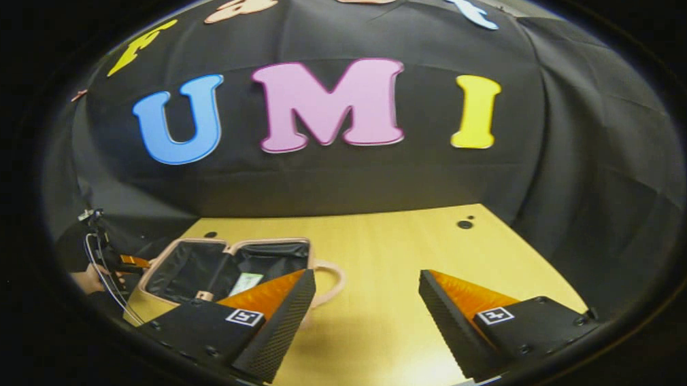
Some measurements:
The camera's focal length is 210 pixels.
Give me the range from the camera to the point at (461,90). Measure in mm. 441
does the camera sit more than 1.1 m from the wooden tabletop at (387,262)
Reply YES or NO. NO
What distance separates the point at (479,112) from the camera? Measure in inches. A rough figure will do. 19
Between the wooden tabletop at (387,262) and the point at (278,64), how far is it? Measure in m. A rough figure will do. 0.64
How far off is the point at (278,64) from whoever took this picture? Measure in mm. 384
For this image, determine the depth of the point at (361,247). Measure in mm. 548
